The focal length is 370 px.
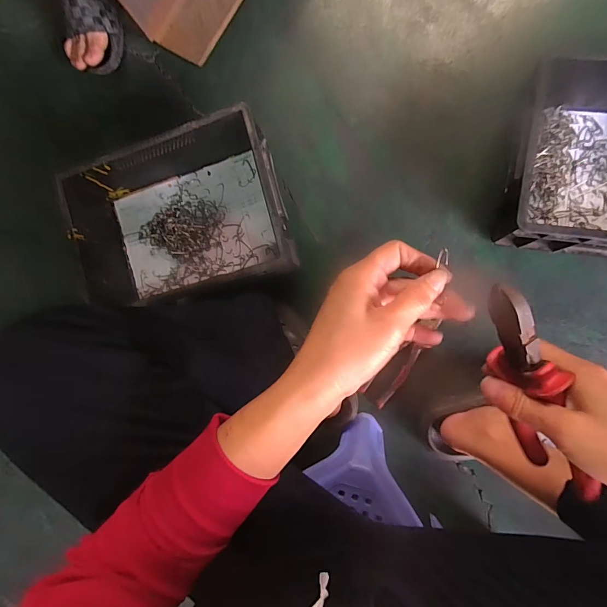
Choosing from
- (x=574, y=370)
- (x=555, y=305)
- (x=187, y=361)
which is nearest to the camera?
(x=574, y=370)

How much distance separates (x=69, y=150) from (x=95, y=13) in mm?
324

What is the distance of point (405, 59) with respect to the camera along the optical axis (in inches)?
24.94

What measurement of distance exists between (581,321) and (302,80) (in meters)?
0.611

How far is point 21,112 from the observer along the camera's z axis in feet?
2.748

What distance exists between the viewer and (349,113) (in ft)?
2.115

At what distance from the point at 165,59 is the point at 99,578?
2.599 ft

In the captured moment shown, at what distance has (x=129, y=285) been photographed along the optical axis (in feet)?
2.201

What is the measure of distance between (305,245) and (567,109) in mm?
462

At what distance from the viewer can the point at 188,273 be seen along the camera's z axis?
66.4cm

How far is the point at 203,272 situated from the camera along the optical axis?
2.162 feet

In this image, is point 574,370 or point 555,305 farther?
point 555,305

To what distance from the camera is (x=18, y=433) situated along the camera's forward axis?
10.43 inches

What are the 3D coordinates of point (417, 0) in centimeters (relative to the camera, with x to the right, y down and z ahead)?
(19.7, -52.2, 63.2)

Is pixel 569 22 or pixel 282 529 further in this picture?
pixel 569 22

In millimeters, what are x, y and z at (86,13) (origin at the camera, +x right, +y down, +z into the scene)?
(-390, -520, 659)

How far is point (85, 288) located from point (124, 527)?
44.2 cm

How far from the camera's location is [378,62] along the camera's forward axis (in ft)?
2.099

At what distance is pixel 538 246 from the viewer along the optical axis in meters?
0.570

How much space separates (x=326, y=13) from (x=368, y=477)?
762 millimetres

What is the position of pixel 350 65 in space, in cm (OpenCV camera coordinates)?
(8.3, -41.8, 64.5)

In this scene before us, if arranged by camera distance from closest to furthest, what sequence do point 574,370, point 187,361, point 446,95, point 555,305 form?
point 574,370, point 187,361, point 555,305, point 446,95

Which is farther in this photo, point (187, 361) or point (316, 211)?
point (316, 211)
